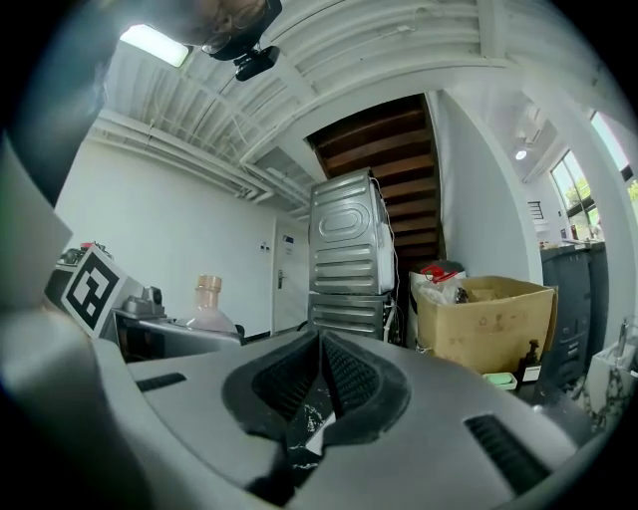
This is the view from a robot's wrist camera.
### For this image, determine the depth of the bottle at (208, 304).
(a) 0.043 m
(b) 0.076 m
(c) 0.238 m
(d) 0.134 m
d

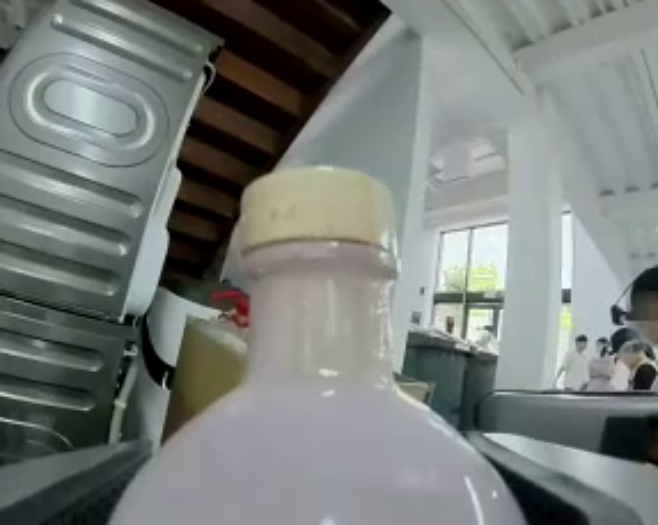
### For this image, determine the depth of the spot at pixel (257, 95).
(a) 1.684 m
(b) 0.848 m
a

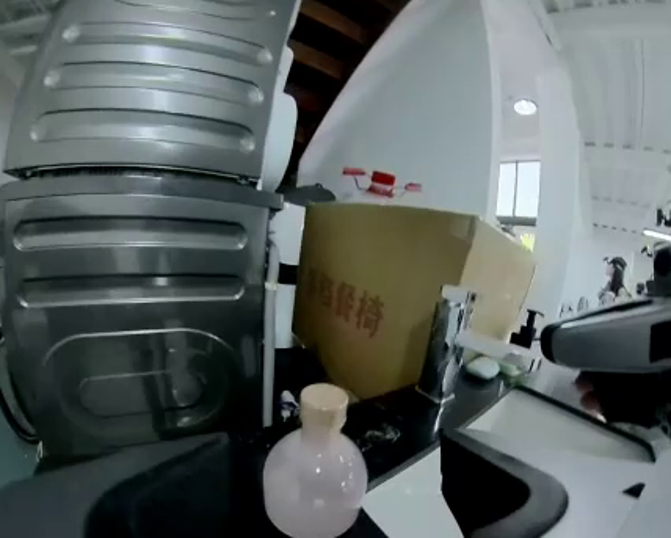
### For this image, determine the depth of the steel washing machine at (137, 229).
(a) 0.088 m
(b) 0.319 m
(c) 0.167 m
b

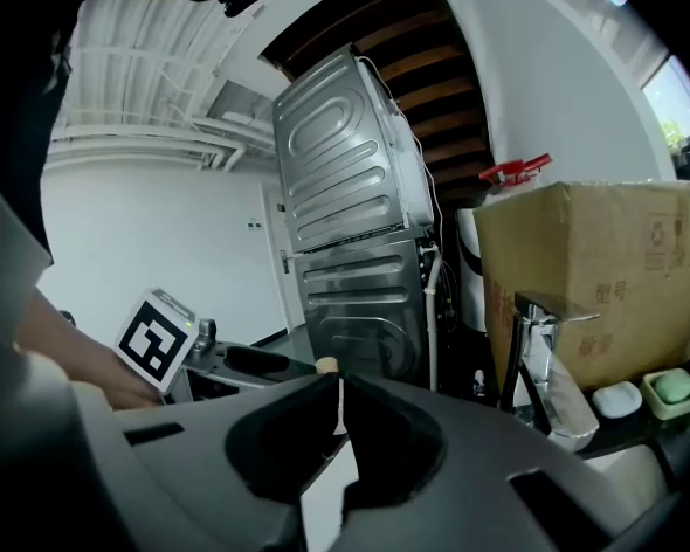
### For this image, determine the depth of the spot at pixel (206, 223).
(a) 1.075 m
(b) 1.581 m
b

